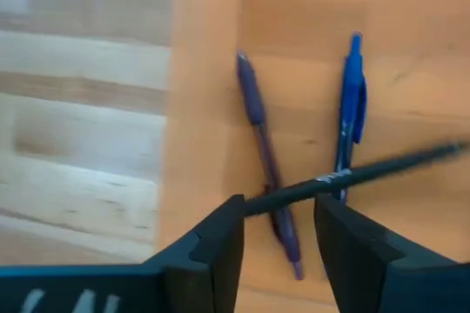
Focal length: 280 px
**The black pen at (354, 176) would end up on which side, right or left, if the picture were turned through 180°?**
Left

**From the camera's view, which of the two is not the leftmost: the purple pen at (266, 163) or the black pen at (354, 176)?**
The black pen

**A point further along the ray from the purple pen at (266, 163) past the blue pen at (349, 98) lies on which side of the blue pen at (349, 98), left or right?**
Right

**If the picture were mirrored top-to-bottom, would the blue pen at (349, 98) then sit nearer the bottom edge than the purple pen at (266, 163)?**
Yes

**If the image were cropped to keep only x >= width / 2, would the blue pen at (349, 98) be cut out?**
No

